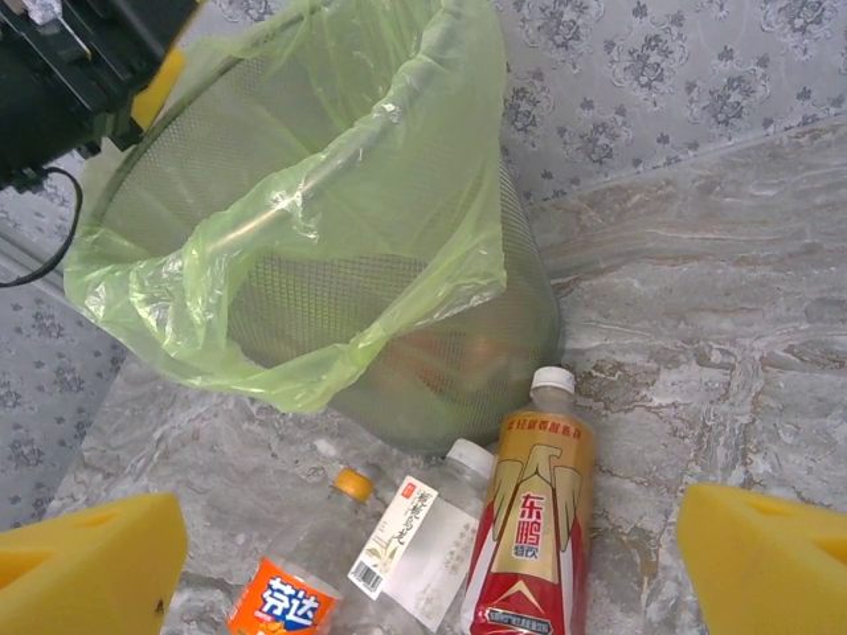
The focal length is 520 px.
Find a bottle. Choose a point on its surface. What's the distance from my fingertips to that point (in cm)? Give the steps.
Where the fingertips would meet: at (431, 513), depth ≈ 9.3 cm
Bottle: at (527, 581), depth ≈ 28.4 cm
Forward = object depth - fingertip depth = 28.4 - 9.3 = 19.1 cm
Right of the fingertips ≈ 5.5 cm
Down from the fingertips ≈ 11.0 cm
Straight-line distance = sqrt(forward^2 + right^2 + down^2) = sqrt(19.1^2 + 5.5^2 + 11.0^2) = 22.7 cm
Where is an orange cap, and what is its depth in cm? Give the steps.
Location: (351, 482)
Opposite edges: (337, 475), (370, 493)
Size in the image = sqrt((370 - 337)^2 + (493 - 475)^2) = 38 px
Actual size ≈ 2.9 cm
Depth = focal length * actual size / size in the image = 520 * 2.9 / 38 = 39.7 cm
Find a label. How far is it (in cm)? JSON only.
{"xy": [278, 602], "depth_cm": 34.9}
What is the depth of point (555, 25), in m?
0.43
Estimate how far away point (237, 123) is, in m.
0.40
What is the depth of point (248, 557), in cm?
46.6
